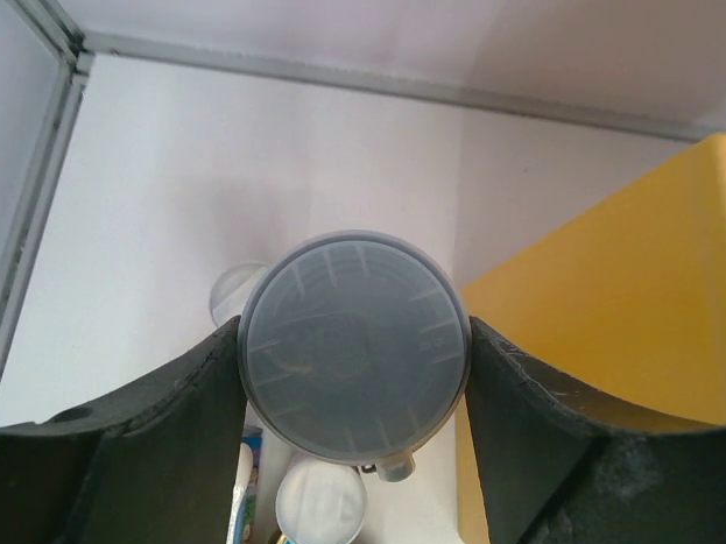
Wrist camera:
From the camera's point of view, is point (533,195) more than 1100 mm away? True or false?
False

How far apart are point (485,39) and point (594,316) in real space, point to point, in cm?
About 38 cm apart.

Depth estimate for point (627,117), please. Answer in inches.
Its depth is about 23 in.

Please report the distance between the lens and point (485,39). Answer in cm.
Close to 48 cm.

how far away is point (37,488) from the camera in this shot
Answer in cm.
Estimated at 5 cm.

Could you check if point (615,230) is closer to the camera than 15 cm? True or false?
False

